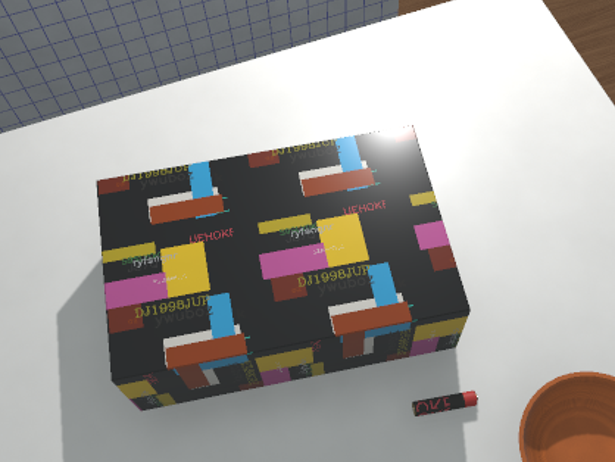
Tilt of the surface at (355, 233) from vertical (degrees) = 90
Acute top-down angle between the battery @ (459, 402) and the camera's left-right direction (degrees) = 9
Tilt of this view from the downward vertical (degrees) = 30
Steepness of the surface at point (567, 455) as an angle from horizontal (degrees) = 0
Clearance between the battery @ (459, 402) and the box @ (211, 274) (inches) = 1.3
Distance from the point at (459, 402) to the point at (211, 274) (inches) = 7.4
